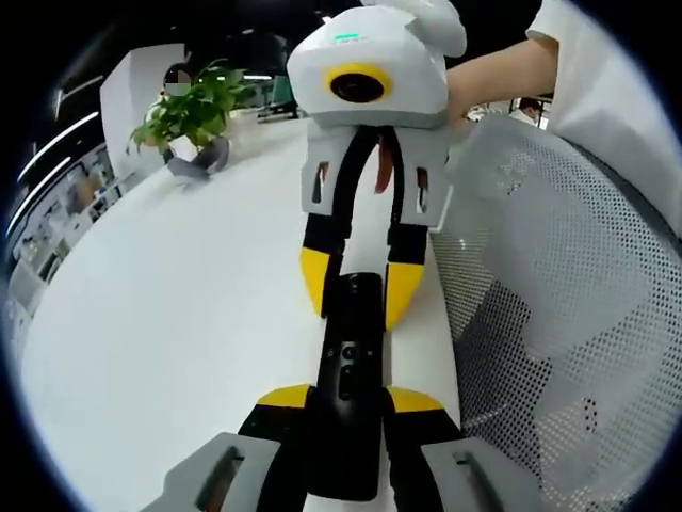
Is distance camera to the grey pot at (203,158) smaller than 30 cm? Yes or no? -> No
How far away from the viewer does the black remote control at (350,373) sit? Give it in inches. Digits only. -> 4.6
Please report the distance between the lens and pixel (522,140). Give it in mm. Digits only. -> 145
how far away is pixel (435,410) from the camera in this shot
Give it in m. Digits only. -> 0.076
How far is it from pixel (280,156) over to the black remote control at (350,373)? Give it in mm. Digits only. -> 529
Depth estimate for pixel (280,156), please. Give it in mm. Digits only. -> 478
